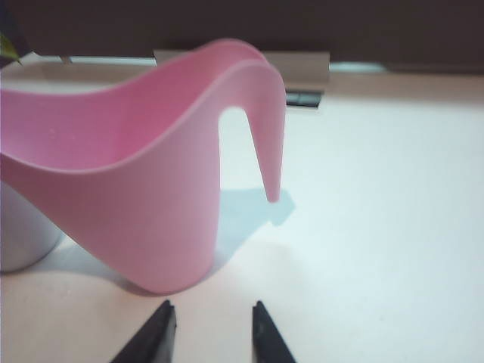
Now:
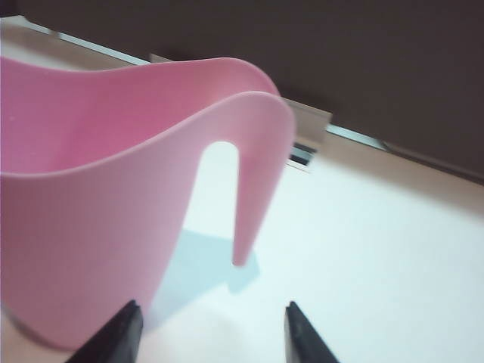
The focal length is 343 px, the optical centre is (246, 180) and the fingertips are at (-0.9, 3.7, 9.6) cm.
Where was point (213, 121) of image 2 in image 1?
[219, 95]
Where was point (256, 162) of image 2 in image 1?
[261, 116]
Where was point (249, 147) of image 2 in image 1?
[253, 107]
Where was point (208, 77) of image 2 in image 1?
[207, 63]
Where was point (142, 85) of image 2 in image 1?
[160, 85]
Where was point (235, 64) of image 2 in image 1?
[225, 47]
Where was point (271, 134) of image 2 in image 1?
[266, 92]
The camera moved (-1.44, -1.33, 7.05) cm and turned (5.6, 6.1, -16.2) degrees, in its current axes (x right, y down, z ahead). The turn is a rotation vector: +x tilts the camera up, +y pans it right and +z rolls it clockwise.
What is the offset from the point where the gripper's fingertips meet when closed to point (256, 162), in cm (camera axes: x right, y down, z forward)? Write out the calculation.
Match in image 1: (261, 116)
Lens distortion: small
Without the rotation = (261, 116) rotated by (-5.6, -6.1, 16.2) degrees = (237, 151)
Disparity in x = 237 − 256 = -19 px
Pixels from centre = 237 − 246 = -9 px
Depth = (focal length × move right − pixels from centre × move ahead) ÷ disparity = (343 × (-1.44) − (-9) × 7.05) ÷ (-19) = (-493.92 − (-63.45)) ÷ (-19) = -430.47 ÷ (-19) = 22.7 cm
Right of the camera = (x − centre x) × depth ÷ focal length = (256 − 246) × 22.7 ÷ 343 = 0.7 cm
Down from the camera = (y − centre y) × depth ÷ focal length = (162 − 180) × 22.7 ÷ 343 = -1.2 cm
From the fingertips = (right, down, depth) − fingertips = (0.7, -1.2, 22.7) − (-0.9, 3.7, 9.6) = (1.6, -4.9, 13.1) cm
If I closed now, would that point be between the fingertips? no
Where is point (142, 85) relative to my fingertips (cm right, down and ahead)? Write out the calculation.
Match in image 1: (160, 85)
Lens distortion: small
Without the rotation = (160, 85) rotated by (-5.6, -6.1, 16.2) degrees = (149, 92)
Disparity in x = 149 − 142 = 7 px, too small to triangulate
Estimated depth ≈ 24.0 cm
Right of the camera = (x − centre x) × depth ÷ focal length = (142 − 246) × 24.0 ÷ 343 = -7.3 cm
Down from the camera = (y − centre y) × depth ÷ focal length = (85 − 180) × 24.0 ÷ 343 = -6.6 cm
From the fingertips = (right, down, depth) − fingertips = (-7.3, -6.6, 24.0) − (-0.9, 3.7, 9.6) = (-6.4, -10.3, 14.4) cm
If I closed now, would that point be between the fingertips? no
